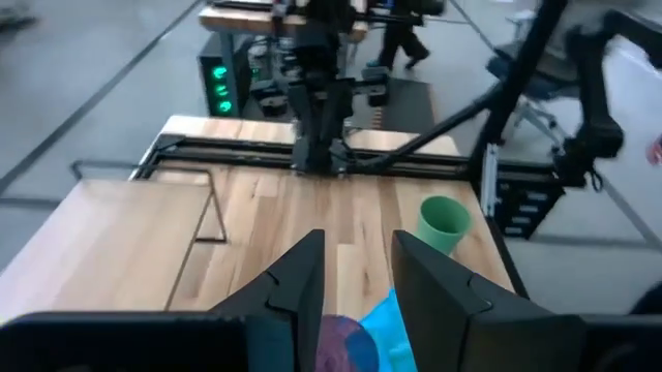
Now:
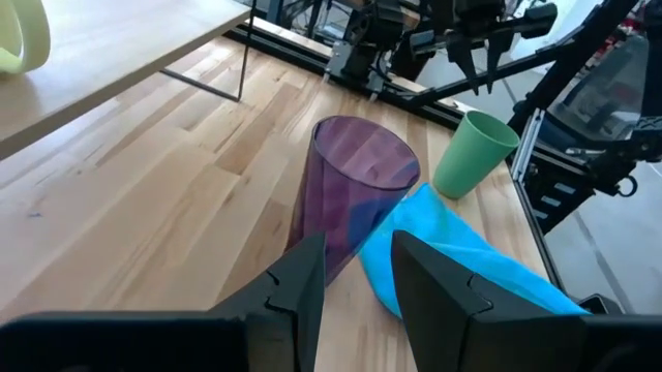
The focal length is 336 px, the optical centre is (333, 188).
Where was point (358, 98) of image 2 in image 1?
[328, 181]
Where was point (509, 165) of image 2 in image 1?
[478, 200]
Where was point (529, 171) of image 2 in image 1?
[500, 189]
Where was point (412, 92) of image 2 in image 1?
[377, 156]
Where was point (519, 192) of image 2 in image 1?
[491, 226]
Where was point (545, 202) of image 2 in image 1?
[524, 210]
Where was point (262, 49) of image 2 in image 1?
[230, 162]
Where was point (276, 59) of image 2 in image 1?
[245, 167]
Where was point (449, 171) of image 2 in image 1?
hidden
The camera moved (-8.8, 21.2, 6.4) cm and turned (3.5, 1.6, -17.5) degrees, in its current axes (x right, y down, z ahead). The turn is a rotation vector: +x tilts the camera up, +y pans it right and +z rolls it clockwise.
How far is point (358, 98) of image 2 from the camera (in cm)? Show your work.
Same point in image 1: (328, 181)
Lens distortion: small
Without the rotation = (328, 181) rotated by (-3.5, -1.6, 17.5) degrees = (318, 199)
Shift in y = 199 - 98 = 101 px
Pixels from centre = 199 - 188 = 11 px
Depth = (focal length * move down - pixels from centre * move ahead) / shift = (336 * 21.2 - 11 * 6.4) / 101 = (7123.2 - 70.4) / 101 = 7052.8 / 101 = 69.8 cm
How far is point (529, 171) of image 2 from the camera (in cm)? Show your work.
Same point in image 1: (500, 189)
Lens distortion: small
Without the rotation = (500, 189) rotated by (-3.5, -1.6, 17.5) degrees = (479, 258)
Shift in y = 258 - 171 = 87 px
Pixels from centre = 258 - 188 = 70 px
Depth = (focal length * move down - pixels from centre * move ahead) / shift = (336 * 21.2 - 70 * 6.4) / 87 = (7123.2 - 448) / 87 = 6675.2 / 87 = 76.7 cm
